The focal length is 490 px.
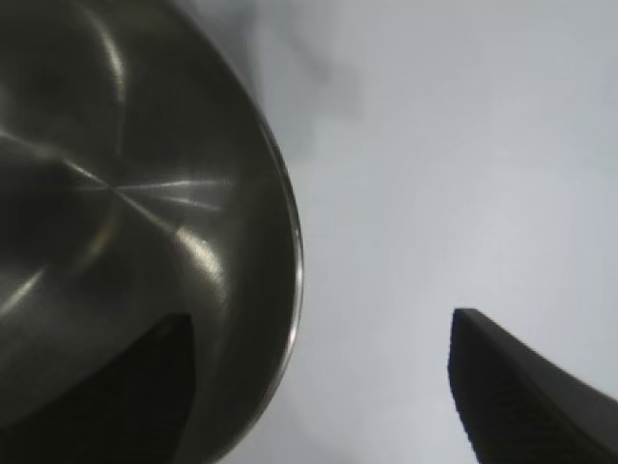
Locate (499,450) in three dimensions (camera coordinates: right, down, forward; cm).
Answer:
(3.6, 4.4, 9.5)

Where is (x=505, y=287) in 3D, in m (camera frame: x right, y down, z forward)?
(0.098, 0.034, 0.252)

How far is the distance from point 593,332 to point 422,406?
0.10m

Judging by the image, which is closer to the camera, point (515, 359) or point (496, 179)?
point (515, 359)

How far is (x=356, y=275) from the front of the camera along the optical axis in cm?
25.1

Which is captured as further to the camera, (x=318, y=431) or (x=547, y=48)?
(x=318, y=431)

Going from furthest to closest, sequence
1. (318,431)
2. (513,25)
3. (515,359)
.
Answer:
(318,431), (513,25), (515,359)

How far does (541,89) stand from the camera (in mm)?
227

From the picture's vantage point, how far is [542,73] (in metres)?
0.23

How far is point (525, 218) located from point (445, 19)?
10.1cm

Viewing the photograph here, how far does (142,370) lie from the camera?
0.09 m

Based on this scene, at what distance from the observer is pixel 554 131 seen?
0.760ft

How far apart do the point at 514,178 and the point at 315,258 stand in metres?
0.10

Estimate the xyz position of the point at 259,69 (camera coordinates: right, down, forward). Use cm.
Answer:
(-2.4, -7.0, 22.8)

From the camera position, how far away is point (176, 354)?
107 millimetres

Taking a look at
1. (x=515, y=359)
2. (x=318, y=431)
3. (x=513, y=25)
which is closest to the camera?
(x=515, y=359)

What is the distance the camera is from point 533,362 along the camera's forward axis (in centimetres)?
9.1

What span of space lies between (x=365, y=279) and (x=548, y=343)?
0.10 meters

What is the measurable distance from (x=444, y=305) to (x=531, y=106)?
0.10m

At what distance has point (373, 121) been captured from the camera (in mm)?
232

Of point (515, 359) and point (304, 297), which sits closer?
point (515, 359)

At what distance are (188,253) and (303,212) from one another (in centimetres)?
6.0

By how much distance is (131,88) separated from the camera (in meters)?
0.23
